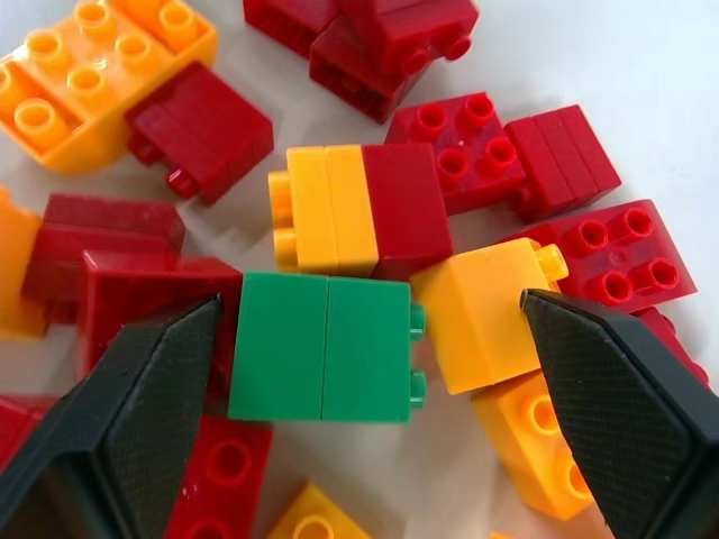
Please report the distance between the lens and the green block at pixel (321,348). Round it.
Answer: 9 cm
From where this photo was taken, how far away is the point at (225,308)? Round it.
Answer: 10 cm
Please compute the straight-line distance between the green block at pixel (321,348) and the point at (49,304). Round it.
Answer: 7 cm
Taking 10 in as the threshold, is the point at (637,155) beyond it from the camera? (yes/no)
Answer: no
